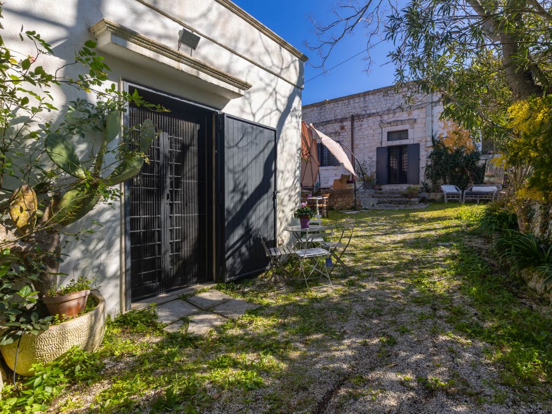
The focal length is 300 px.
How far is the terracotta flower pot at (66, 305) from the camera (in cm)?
213.1
